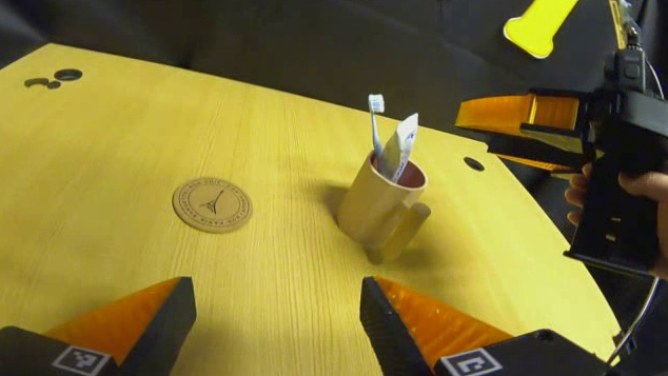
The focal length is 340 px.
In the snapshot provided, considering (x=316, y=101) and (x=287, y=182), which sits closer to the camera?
(x=287, y=182)

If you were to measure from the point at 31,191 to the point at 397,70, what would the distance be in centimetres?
64.0

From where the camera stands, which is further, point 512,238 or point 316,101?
point 316,101

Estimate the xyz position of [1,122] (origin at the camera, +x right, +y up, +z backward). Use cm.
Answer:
(-43.0, 7.4, -27.1)

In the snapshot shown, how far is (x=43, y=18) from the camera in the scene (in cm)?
38.8

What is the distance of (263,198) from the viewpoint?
39.0 cm

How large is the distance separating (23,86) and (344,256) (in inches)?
21.71

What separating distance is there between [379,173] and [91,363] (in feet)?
1.117

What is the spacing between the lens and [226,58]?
56.7cm

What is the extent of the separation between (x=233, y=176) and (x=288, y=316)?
0.207 meters

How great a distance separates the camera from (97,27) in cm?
45.2

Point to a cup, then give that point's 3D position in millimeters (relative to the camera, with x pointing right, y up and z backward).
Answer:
[372, 202], at (42, -19, -365)

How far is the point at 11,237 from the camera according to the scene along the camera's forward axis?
0.644 ft

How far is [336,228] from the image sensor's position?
0.397 metres

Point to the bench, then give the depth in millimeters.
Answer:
(31, 170), 257 millimeters

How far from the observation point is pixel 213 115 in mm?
487

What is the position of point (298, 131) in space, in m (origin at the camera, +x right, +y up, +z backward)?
(-0.057, 0.106, -0.543)

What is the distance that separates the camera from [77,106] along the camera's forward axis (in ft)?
1.199

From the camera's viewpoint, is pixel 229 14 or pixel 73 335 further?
pixel 229 14
